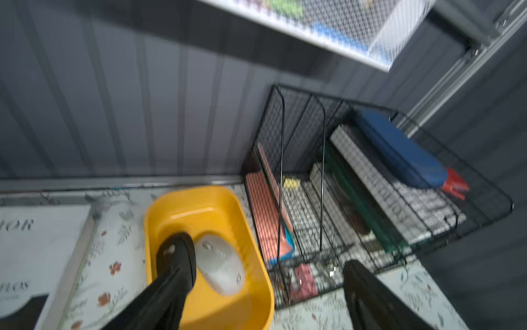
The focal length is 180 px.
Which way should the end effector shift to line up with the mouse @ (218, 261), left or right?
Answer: left
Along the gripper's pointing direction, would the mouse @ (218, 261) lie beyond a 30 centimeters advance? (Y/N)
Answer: N.
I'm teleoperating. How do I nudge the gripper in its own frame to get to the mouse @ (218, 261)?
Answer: 7.4 centimeters to the left, 18.6 centimeters down, 14.4 centimeters forward.
